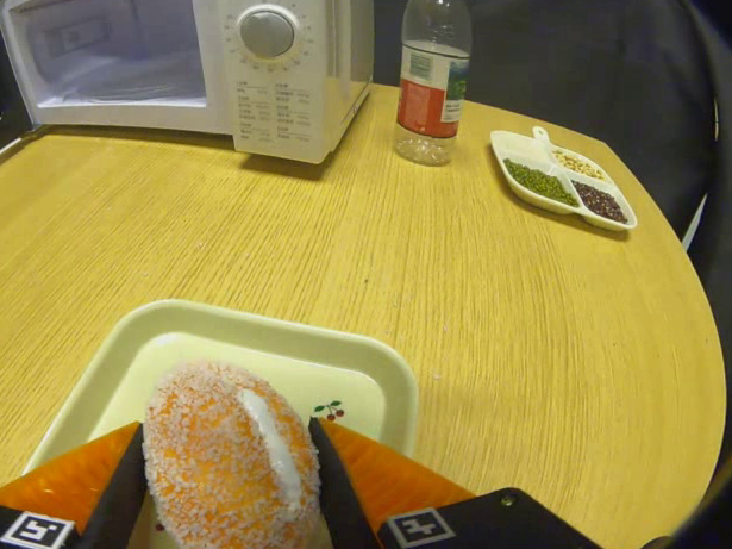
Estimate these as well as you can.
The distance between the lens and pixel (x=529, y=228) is 31 centimeters.
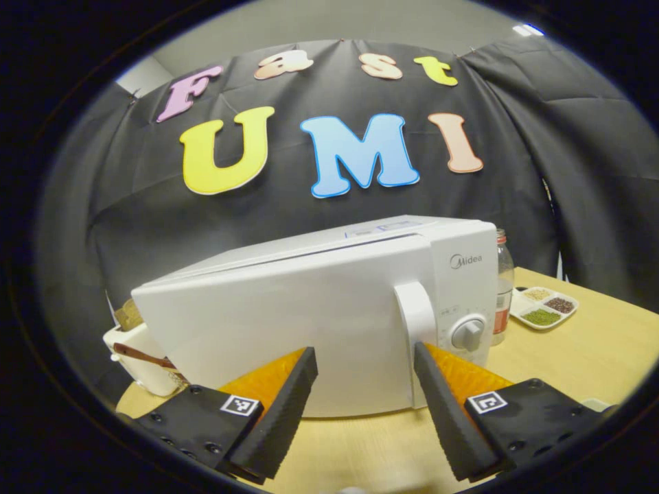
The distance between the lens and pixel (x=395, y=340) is 17 centimeters.
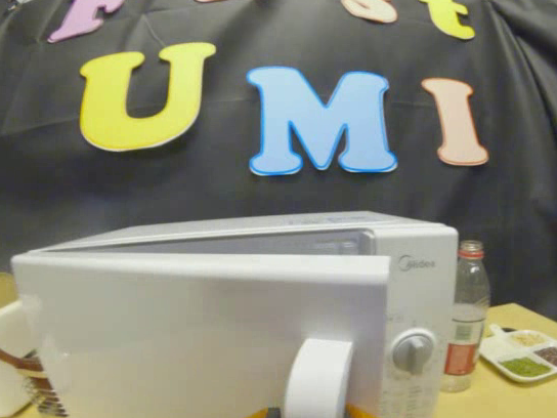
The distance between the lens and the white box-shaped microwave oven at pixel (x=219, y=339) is 14 centimeters.
